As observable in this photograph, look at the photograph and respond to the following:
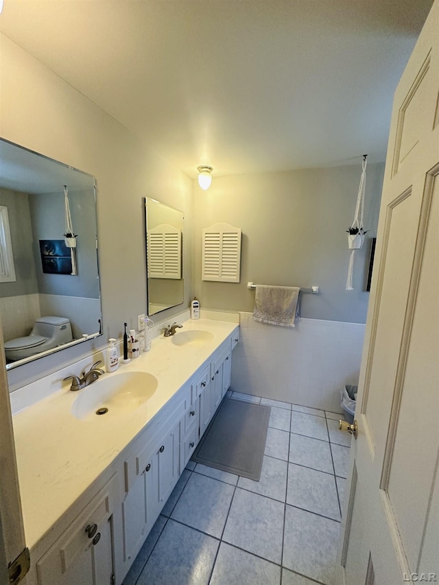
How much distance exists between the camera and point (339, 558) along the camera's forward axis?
1.03 metres

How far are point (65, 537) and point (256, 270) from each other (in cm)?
210

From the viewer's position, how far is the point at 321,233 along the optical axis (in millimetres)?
2117

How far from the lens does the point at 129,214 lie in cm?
159

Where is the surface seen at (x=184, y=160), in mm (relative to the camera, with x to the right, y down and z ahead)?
(-303, -1136, 1952)

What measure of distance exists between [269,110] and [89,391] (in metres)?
1.82

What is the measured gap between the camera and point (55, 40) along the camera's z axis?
2.99 feet

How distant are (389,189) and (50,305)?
153 centimetres

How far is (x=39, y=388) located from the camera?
1.07 m

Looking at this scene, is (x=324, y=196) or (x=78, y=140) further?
(x=324, y=196)

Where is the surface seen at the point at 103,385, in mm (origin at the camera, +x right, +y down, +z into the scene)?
(-644, 520, 1268)

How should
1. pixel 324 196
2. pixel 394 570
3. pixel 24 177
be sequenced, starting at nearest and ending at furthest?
1. pixel 394 570
2. pixel 24 177
3. pixel 324 196

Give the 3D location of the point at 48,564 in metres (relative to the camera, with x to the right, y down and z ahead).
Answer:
(-0.46, 0.72, 0.61)

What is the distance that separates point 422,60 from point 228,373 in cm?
231

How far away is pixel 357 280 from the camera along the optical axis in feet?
6.79

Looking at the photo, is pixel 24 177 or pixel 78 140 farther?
pixel 78 140

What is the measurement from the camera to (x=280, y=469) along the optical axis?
1.69 meters

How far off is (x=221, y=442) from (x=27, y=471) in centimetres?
149

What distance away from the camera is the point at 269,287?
7.46 ft

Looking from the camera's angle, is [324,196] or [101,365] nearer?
[101,365]

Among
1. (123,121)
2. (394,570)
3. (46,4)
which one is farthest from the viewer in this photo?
(123,121)

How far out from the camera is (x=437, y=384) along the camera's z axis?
405 millimetres

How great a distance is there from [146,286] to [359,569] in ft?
5.79
